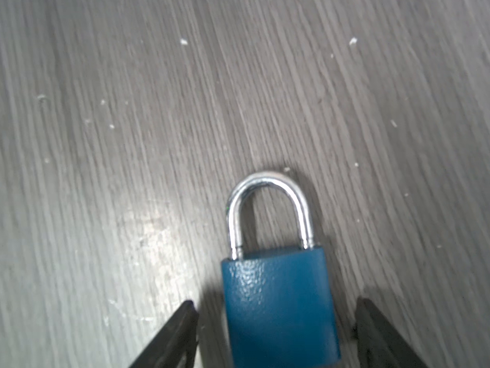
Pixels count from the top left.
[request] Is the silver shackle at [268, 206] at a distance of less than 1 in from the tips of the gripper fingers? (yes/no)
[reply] no
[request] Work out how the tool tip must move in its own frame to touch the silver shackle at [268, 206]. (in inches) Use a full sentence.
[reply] Move the gripper 0.1 in left, 1.0 in up and 1.0 in forward.
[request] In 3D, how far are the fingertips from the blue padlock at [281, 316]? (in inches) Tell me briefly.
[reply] My estimate: 0.3 in.
